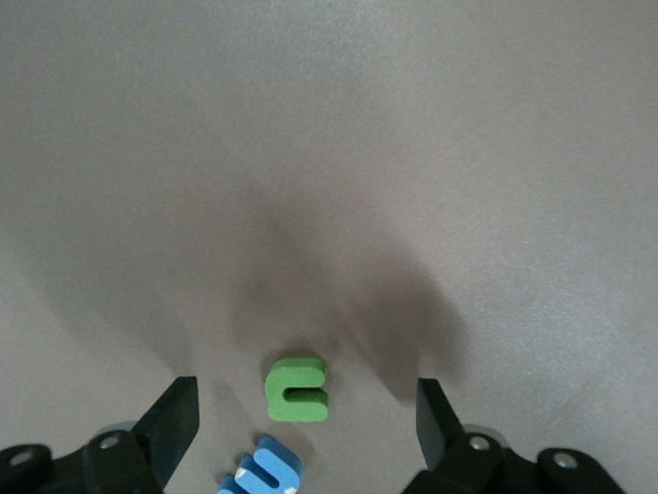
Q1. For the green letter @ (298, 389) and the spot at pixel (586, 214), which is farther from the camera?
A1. Of the green letter @ (298, 389) and the spot at pixel (586, 214), the one farther from the camera is the green letter @ (298, 389).

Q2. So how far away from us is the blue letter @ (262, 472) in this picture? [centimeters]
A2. The distance from the camera to the blue letter @ (262, 472) is 16.5 cm.

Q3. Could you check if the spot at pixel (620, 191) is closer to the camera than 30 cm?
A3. Yes.

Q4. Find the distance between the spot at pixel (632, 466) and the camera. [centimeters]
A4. The spot at pixel (632, 466) has a depth from the camera of 14.9 cm.

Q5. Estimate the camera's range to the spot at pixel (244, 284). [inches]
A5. The spot at pixel (244, 284) lies at roughly 6.1 in from the camera.

